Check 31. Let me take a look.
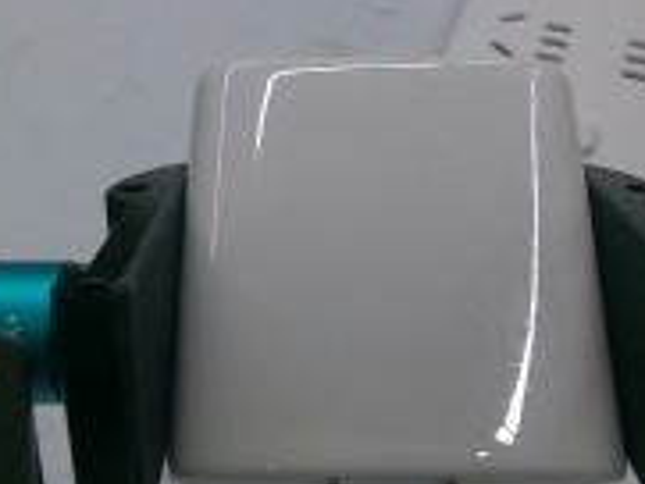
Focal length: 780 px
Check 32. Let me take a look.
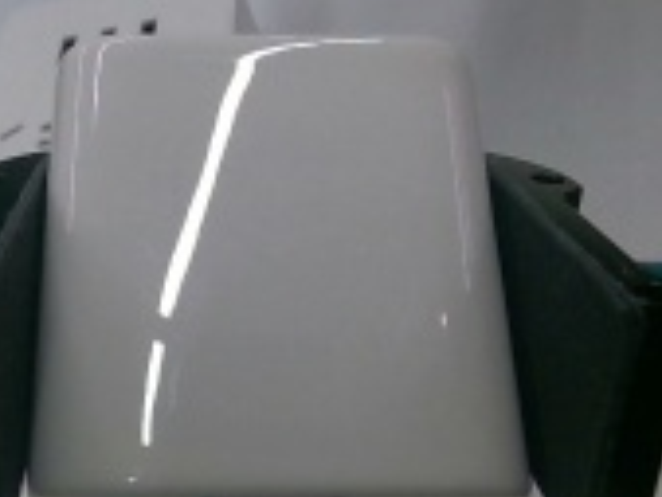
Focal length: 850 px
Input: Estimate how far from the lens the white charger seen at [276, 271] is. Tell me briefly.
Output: I'd estimate 0.086m.
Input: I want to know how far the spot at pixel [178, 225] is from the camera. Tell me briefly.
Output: It's 0.087m away.
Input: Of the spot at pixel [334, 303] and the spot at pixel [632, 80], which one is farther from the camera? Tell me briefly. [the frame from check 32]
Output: Looks like the spot at pixel [632, 80].
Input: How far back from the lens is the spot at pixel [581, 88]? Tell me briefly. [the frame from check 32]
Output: I'd estimate 0.258m.
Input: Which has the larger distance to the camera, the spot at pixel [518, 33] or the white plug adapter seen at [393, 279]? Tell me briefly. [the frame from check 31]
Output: The spot at pixel [518, 33] is farther.
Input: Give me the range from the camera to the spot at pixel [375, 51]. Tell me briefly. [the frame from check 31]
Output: Roughly 0.283m.
